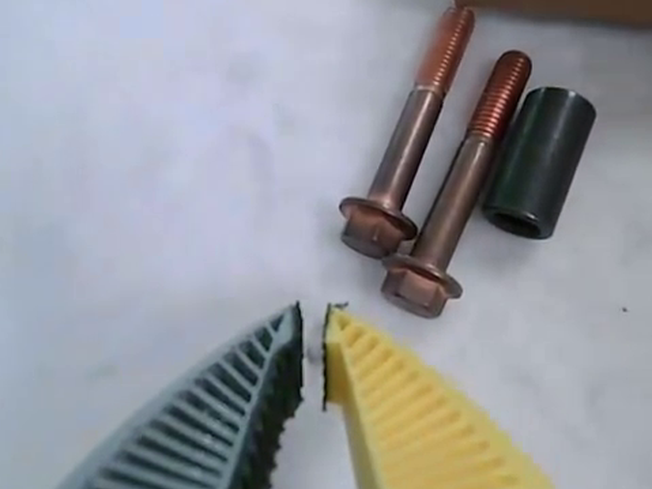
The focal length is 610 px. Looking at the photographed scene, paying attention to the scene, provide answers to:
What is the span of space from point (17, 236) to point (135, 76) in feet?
0.20

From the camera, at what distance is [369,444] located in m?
0.10

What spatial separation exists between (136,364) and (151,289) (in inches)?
0.79

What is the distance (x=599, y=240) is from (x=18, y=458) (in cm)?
16.1

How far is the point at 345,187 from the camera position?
0.17 m

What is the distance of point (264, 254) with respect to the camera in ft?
0.55

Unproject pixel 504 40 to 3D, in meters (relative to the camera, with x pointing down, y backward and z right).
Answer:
(-0.058, -0.171, 0.051)

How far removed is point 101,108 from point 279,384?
120 mm

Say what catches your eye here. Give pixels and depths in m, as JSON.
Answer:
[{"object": "black sleeve", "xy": [539, 164], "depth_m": 0.143}]

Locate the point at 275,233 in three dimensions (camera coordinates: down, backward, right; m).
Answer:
(-0.003, -0.169, -0.014)

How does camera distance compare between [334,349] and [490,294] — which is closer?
[334,349]

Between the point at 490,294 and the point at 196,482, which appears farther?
the point at 490,294

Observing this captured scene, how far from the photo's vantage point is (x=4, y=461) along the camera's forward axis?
0.17 metres

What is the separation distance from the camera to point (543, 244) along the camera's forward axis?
155 millimetres

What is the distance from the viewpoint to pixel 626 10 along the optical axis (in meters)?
0.16

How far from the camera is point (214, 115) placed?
183mm

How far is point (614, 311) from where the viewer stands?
5.83 inches
